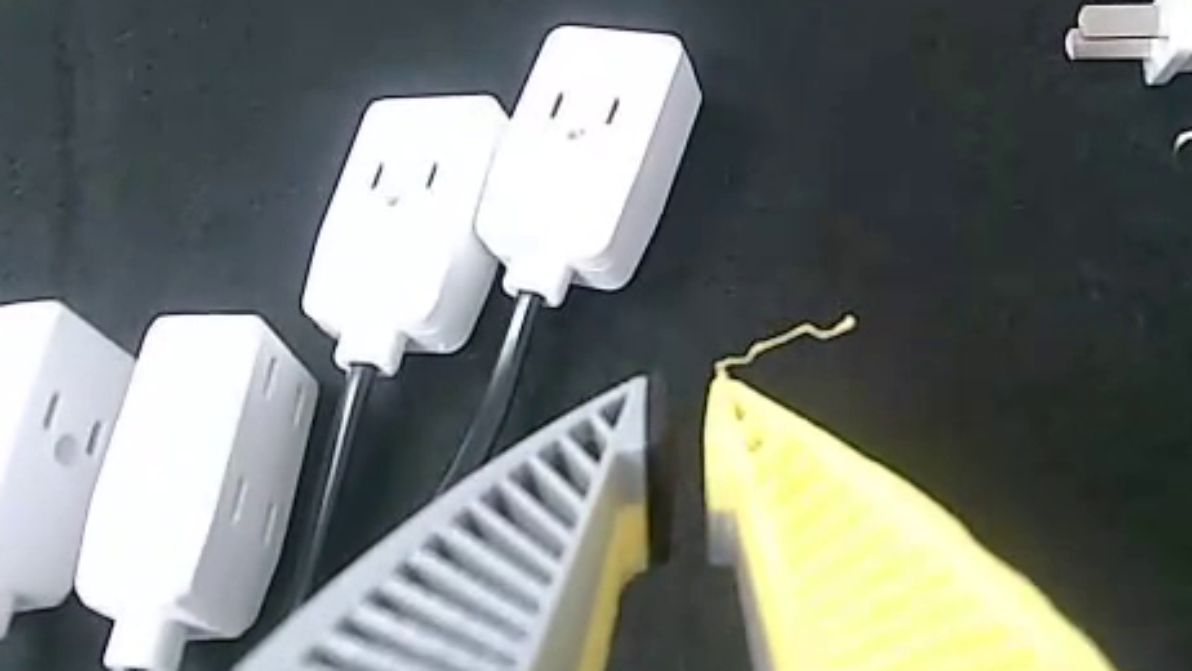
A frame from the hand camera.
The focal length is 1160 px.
A gripper closing on one of the sockets needs an opening of about 4cm.
Taking its longest dimension, one of the sockets measures about 6cm.
